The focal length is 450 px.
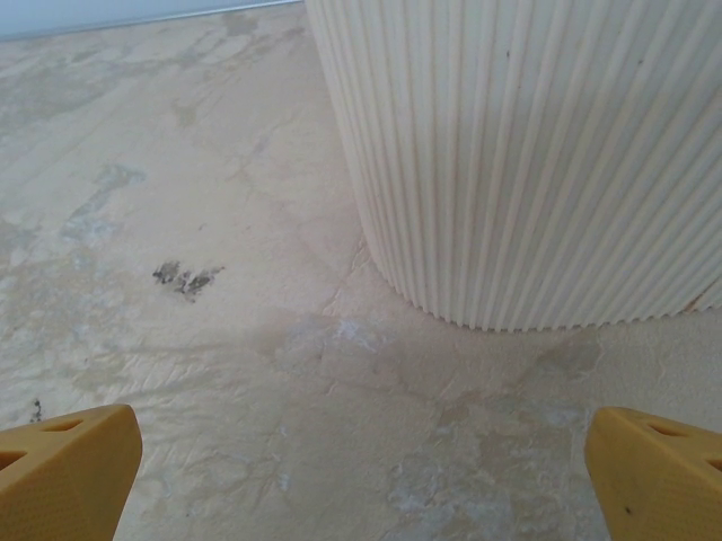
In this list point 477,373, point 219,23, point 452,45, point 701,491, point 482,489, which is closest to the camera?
point 701,491

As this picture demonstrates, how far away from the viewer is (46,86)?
1.065 ft

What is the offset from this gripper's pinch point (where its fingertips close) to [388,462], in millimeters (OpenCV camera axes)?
(9, 29, 50)

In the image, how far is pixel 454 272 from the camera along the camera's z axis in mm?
146

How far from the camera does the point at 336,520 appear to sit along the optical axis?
0.445 feet

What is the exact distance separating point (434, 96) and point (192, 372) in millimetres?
134

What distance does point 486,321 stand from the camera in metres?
0.162

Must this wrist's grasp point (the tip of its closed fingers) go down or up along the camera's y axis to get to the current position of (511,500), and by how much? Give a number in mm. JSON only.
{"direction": "down", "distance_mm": 37}

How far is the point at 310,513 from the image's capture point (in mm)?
137

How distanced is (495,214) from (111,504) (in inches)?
4.36

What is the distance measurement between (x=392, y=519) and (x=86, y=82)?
0.349m

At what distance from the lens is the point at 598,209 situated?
0.383 feet

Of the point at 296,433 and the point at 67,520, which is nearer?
the point at 67,520

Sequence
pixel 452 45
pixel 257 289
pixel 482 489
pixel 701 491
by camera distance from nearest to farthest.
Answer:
pixel 701 491, pixel 452 45, pixel 482 489, pixel 257 289

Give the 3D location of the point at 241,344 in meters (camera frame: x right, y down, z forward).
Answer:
(-0.046, 0.030, 0.176)

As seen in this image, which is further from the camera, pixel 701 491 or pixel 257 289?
pixel 257 289

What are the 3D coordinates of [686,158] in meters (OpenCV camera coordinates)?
(0.078, -0.026, 0.105)

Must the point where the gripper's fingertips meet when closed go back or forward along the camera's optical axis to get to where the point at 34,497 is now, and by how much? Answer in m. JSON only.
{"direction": "back", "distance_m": 0.027}

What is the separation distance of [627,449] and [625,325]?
0.313 feet

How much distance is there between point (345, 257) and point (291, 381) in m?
0.059

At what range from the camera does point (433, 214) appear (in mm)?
129

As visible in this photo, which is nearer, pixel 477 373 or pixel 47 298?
pixel 477 373

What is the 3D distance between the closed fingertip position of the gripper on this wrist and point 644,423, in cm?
5.4

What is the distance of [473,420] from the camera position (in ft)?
0.486

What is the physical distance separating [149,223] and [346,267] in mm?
107

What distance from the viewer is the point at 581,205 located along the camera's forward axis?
0.116 meters

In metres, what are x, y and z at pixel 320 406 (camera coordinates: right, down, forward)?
(-0.013, 0.049, 0.157)
